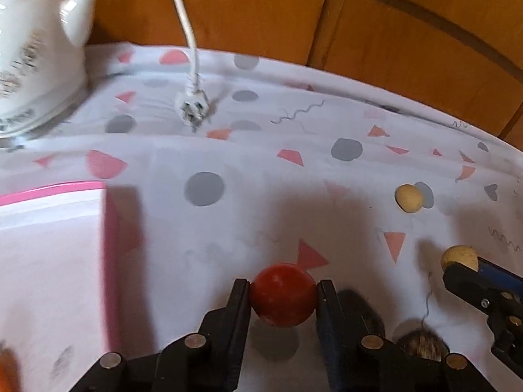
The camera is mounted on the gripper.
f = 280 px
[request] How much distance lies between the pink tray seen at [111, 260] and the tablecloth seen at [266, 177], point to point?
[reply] 13.4 cm
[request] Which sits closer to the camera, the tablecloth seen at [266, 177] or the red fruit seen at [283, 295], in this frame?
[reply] the red fruit
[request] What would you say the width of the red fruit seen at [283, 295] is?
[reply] 2.7 cm
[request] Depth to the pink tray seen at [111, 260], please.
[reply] 14.9 cm
